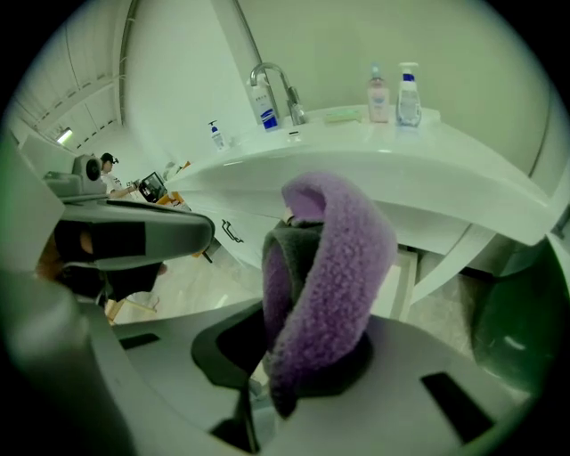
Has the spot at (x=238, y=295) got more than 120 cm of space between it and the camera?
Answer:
no
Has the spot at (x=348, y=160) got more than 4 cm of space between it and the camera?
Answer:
yes
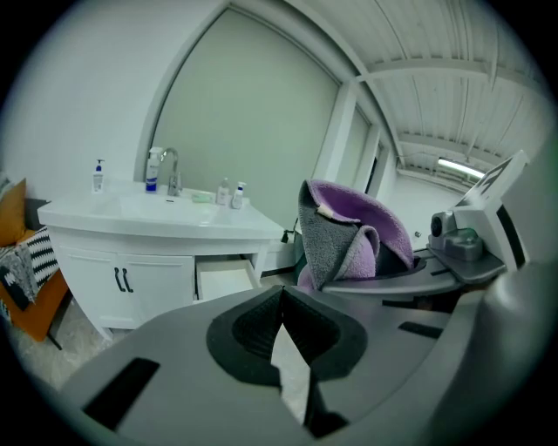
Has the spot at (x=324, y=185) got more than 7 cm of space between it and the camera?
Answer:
yes
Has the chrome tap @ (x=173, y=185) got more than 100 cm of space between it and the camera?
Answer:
no
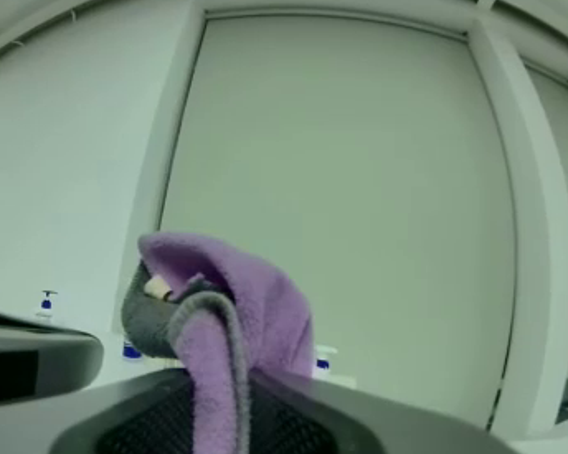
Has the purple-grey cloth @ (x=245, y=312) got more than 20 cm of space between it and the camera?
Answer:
no
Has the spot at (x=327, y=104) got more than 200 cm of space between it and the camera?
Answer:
no
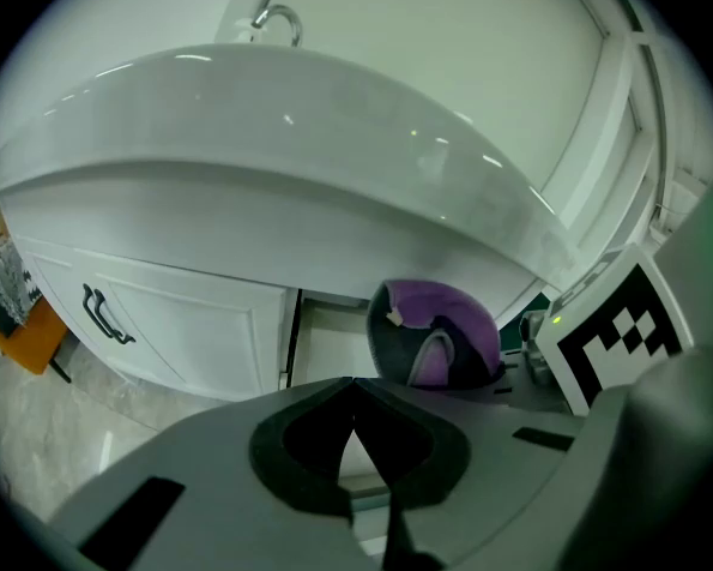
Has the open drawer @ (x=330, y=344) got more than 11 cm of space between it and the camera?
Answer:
yes
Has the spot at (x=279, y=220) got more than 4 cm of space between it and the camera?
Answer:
yes
